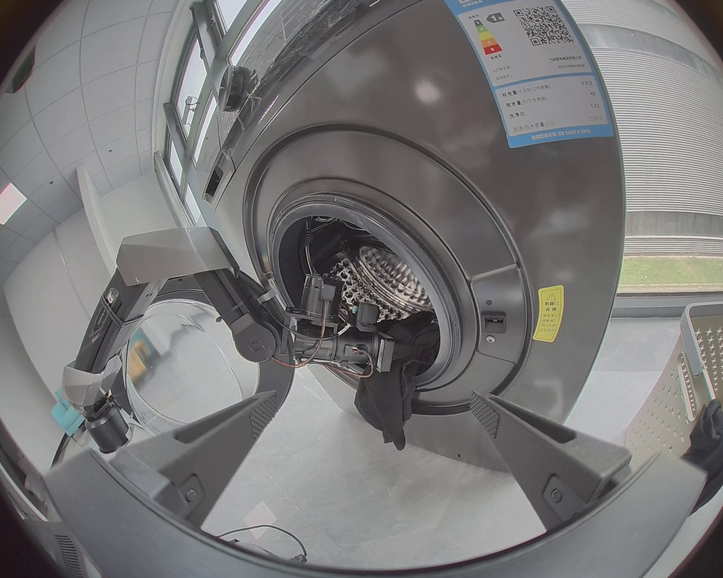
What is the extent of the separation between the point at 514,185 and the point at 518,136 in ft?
0.099

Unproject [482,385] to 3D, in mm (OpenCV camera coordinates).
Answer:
(145, 117, 213)

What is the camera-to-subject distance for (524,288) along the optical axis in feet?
0.424

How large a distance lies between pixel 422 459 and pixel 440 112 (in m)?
0.656

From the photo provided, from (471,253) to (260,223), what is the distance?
0.991ft

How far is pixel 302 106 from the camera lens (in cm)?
14.3

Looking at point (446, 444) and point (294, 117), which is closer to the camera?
point (294, 117)

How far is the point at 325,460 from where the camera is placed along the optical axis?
0.518 meters

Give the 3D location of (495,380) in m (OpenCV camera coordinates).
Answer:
(0.151, 0.104, 0.196)

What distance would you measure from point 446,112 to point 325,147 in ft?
0.363

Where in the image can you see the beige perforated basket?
(704, 367)

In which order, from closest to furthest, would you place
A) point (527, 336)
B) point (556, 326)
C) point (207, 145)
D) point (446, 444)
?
point (556, 326) < point (527, 336) < point (207, 145) < point (446, 444)

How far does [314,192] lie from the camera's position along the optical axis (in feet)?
0.685

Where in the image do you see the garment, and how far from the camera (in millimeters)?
(387, 398), 283 millimeters

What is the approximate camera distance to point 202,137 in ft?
0.896

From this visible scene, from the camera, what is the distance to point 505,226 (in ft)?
0.383

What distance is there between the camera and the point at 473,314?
17.7 cm

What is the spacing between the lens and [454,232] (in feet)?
0.482

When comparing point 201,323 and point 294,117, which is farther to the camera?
point 201,323
